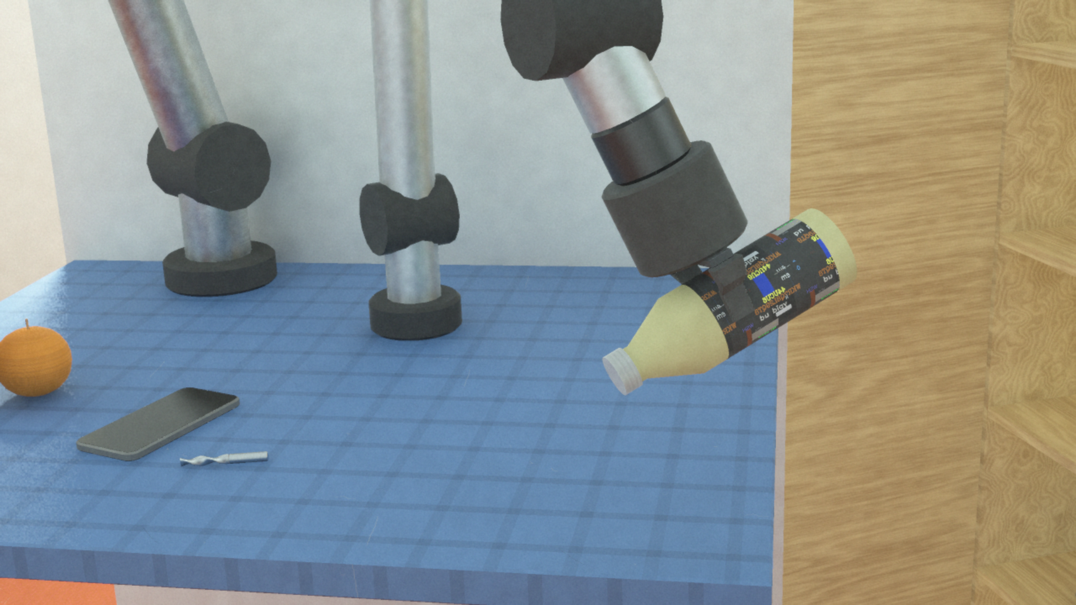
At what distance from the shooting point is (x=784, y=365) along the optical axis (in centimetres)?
164.0

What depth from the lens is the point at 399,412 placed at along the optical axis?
4.009 ft

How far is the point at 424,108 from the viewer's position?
1.36 m

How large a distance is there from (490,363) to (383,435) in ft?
0.63

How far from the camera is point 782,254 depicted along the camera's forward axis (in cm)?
93.2

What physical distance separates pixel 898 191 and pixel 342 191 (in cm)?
69.2

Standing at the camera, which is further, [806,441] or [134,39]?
[806,441]

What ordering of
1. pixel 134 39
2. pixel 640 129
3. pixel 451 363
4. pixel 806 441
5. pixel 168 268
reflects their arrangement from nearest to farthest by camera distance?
1. pixel 640 129
2. pixel 451 363
3. pixel 134 39
4. pixel 168 268
5. pixel 806 441

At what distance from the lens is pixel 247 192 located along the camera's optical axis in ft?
5.18

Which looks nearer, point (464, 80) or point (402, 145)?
point (402, 145)

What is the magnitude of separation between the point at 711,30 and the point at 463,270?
40.5cm

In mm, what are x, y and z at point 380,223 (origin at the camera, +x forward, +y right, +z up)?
(1379, -159, 79)

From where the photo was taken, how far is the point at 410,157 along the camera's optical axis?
1.36m

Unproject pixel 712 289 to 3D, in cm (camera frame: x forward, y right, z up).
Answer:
(92.4, 11.8, 0.9)

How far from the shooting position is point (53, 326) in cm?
149.9

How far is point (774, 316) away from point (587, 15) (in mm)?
241

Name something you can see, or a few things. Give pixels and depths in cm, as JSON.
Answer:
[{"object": "phone", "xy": [157, 423], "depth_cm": 119.7}]

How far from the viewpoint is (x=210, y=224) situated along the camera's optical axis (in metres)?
1.58
